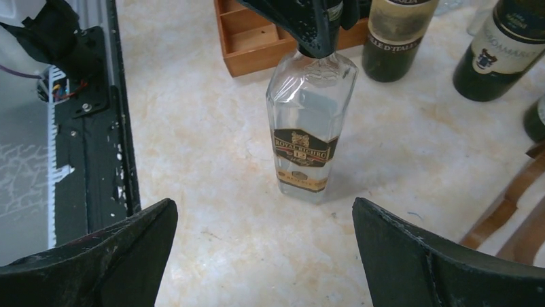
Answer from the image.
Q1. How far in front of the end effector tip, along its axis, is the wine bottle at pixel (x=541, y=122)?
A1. Around 19 centimetres

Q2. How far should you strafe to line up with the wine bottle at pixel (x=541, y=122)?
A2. Right by 33 centimetres

